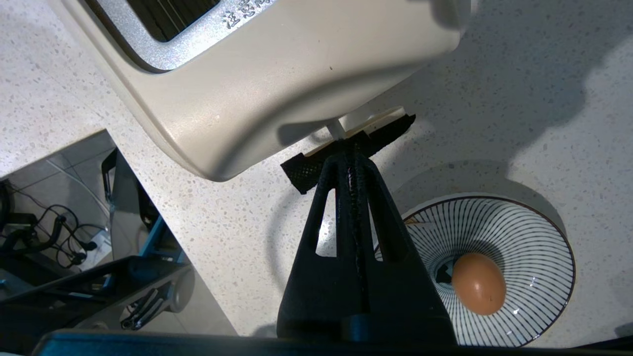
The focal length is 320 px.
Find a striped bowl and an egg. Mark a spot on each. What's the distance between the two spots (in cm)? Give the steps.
Striped bowl: at (488, 225), depth ≈ 28.8 cm
Egg: at (477, 281), depth ≈ 27.5 cm
Gap across the image ≈ 4.9 cm
Depth gap = 28.8 - 27.5 = 1.3 cm
Straight-line distance = √(gap across the image² + depth gap²) = √(4.9² + 1.3²) = 5.1 cm
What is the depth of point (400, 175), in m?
0.292
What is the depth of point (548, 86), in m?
0.256
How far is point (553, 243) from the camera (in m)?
0.278
